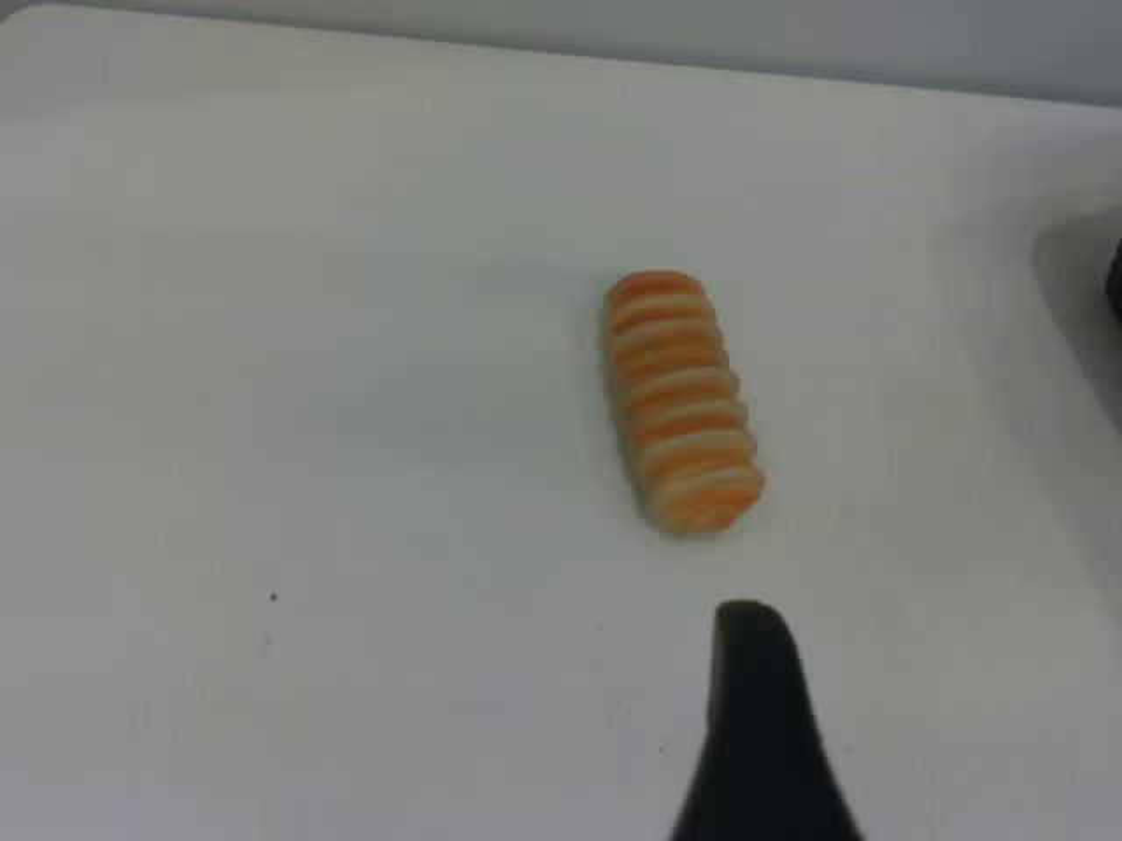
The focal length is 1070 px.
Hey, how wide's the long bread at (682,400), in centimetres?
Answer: Approx. 7 centimetres.
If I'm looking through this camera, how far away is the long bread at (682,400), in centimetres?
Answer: Approx. 53 centimetres.
